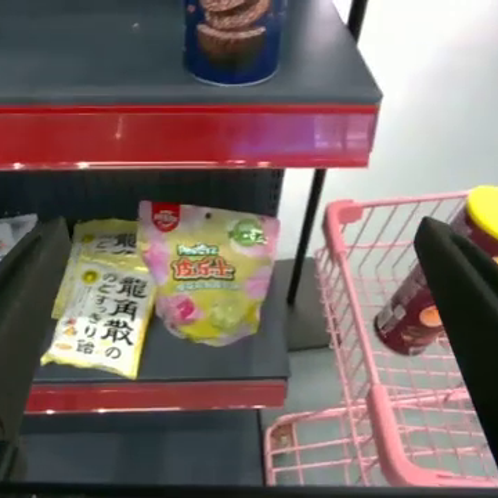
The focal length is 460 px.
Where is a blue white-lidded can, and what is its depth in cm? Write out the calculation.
Position in the image: (235, 26)
Endpoints: (186, 42), (280, 42)
Size in pixels = 280 − 186 = 94 px
True size ≈ 5.7 cm
Depth = focal length × true size ÷ size in pixels = 460 × 5.7 ÷ 94 = 27.9 cm
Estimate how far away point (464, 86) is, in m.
2.102
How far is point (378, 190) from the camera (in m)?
1.654
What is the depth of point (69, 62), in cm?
31.0
